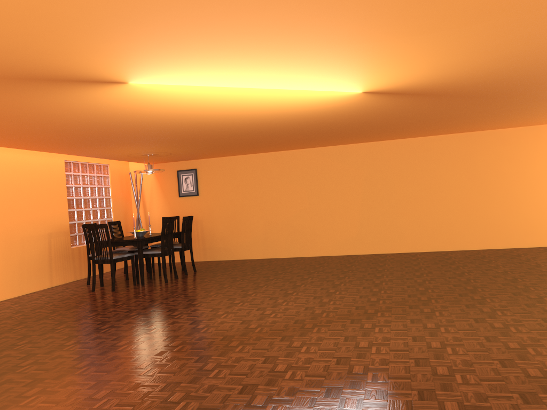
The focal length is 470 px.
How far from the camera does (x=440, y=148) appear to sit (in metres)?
6.98

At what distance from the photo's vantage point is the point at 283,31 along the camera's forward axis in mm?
2245

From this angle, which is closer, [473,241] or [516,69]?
[516,69]

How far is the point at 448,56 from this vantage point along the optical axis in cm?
287

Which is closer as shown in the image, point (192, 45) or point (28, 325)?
point (192, 45)

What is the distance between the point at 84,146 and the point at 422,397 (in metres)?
4.70

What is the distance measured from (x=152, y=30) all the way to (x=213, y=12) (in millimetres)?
329

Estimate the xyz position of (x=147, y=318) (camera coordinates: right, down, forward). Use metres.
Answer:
(-1.07, 0.97, 4.02)

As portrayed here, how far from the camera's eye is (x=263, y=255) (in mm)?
7716

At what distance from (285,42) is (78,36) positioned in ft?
3.21

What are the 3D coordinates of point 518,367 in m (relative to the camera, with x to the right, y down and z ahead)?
(1.22, 0.81, 2.36)

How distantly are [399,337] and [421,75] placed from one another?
1.77 meters

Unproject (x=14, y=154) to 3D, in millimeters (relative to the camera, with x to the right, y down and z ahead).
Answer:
(-3177, -625, 5803)

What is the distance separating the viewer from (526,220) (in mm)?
6717

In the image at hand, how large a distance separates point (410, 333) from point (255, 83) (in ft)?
6.34

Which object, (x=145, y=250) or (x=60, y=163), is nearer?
(x=145, y=250)

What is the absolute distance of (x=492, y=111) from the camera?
5.14 m

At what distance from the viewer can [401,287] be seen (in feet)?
15.0

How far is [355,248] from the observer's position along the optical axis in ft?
24.1

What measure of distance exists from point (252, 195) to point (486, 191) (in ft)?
11.6

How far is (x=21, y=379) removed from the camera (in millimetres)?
2726

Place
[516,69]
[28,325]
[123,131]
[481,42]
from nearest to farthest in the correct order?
[481,42], [516,69], [28,325], [123,131]

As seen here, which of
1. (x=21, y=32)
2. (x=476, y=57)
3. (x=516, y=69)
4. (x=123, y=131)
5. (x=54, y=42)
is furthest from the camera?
(x=123, y=131)
